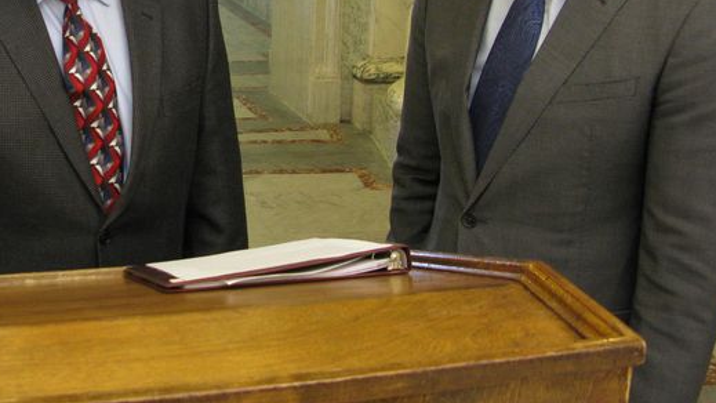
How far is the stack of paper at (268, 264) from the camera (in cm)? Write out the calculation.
Edge pixels: (127, 275), (408, 252)
Actual size ≈ 36.7 cm
Apparent size = √((408 − 127)² + (275 − 252)²) = 282 px
Focal length ≈ 1220 px
Depth = focal length × actual size / apparent size = 1220 × 36.7 / 282 = 158.8 cm
